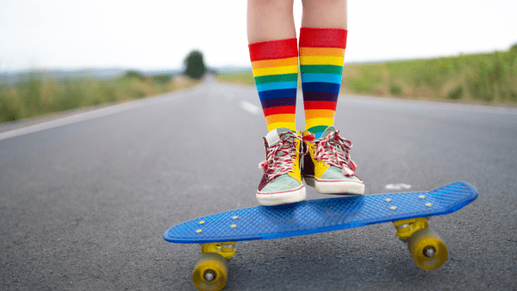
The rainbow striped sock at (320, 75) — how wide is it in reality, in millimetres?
Approx. 78 millimetres.
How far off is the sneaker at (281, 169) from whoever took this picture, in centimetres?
Approx. 82.6 centimetres.
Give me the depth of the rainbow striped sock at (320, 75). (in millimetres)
Approx. 902 millimetres.
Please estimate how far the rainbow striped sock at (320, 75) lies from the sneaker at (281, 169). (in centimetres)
Approx. 21.5 centimetres.
